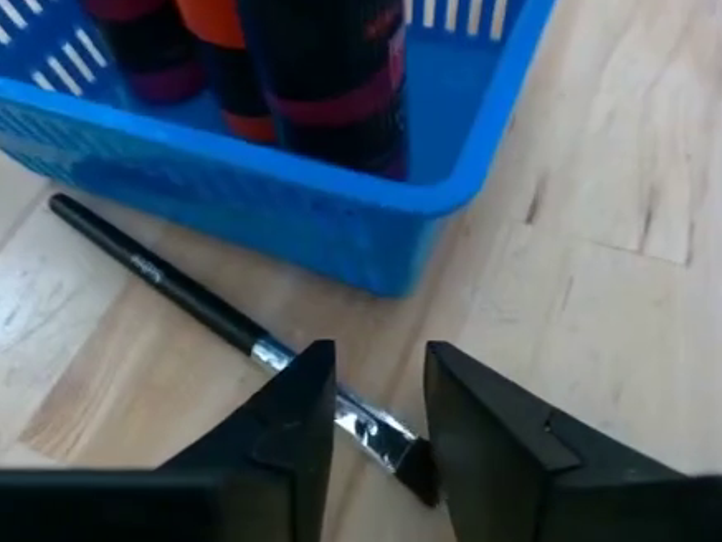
Question: I want the one farther from the camera, pixel column 265, row 413 or pixel column 98, row 367.
Options: pixel column 98, row 367 | pixel column 265, row 413
Answer: pixel column 98, row 367

Question: I want the one farther from the camera, pixel column 194, row 0 or pixel column 96, row 268.
Options: pixel column 194, row 0 | pixel column 96, row 268
Answer: pixel column 96, row 268

Question: I want the one farther from the camera, pixel column 242, row 197 or pixel column 392, row 354.
Options: pixel column 392, row 354 | pixel column 242, row 197
Answer: pixel column 392, row 354

Question: Could you estimate how far pixel column 564, row 394 is from the camera?
Options: 12 centimetres | 7 centimetres | 4 centimetres
Answer: 12 centimetres

